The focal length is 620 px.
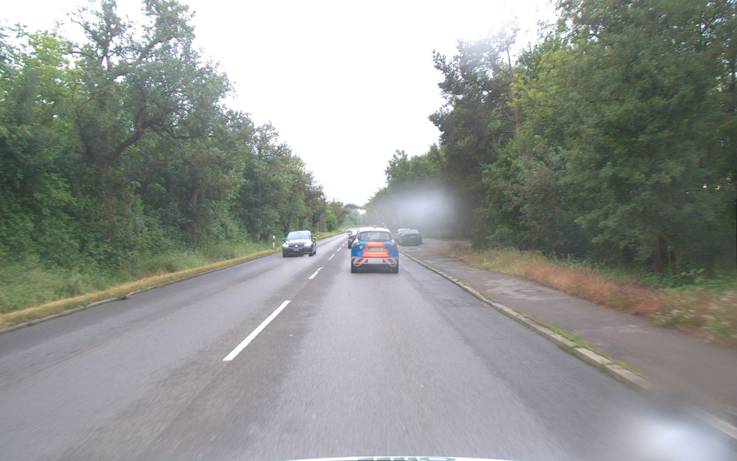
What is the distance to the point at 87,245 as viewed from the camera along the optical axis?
852 inches

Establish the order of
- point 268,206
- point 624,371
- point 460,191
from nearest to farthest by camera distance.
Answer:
point 624,371 → point 460,191 → point 268,206

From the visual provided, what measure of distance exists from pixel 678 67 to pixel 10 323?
1395 centimetres

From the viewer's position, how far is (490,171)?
26.6 m

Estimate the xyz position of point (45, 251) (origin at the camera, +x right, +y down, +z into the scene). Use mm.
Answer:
(-10237, 731, 19278)

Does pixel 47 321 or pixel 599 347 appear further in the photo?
pixel 47 321

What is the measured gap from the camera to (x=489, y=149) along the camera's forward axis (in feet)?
101

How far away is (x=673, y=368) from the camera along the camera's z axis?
6.74m

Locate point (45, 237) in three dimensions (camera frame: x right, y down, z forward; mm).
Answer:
(-10087, 312, 19017)

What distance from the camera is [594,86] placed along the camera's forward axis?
1563 cm

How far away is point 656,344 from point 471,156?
24751mm

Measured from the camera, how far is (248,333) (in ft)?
30.0

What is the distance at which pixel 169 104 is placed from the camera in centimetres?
2255

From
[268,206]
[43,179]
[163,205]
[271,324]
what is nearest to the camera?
[271,324]

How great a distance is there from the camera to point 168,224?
32.5 meters

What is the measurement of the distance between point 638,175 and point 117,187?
61.0 feet

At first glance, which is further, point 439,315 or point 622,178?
point 622,178

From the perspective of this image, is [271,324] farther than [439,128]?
No

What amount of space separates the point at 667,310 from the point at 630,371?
334cm

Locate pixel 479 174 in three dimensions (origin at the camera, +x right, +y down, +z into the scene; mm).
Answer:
(5114, -2410, 30164)

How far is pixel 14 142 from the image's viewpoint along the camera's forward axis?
18.3 metres

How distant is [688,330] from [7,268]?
16291 mm

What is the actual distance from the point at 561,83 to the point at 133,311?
512 inches
